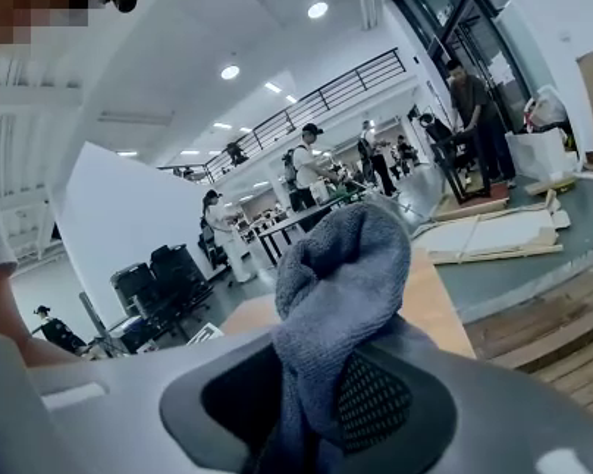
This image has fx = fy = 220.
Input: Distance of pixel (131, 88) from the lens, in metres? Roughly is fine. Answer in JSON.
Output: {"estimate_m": 4.7}
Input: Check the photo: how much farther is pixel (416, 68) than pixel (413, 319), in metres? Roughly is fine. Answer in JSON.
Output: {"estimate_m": 3.8}
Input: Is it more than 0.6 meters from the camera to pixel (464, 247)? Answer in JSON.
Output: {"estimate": true}
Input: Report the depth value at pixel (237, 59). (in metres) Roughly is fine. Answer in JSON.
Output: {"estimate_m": 5.4}
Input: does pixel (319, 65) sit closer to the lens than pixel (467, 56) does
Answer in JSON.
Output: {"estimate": false}
